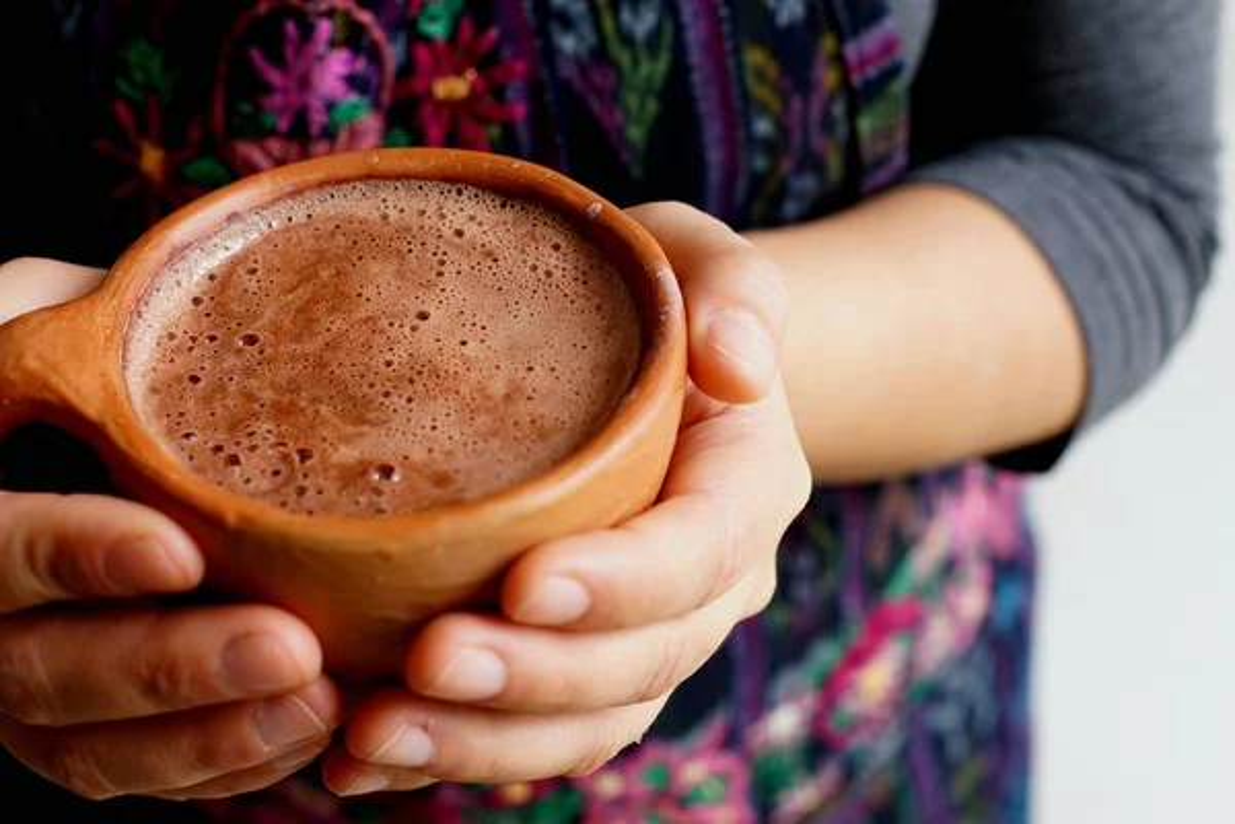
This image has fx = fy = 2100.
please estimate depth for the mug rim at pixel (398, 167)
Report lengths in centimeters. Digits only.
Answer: 43
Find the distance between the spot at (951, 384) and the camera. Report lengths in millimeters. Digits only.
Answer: 561
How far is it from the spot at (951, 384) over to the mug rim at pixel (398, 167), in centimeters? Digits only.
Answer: 19
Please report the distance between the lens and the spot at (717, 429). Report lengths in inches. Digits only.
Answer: 16
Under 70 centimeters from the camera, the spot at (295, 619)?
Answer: yes
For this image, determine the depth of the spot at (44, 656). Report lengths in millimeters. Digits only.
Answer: 393
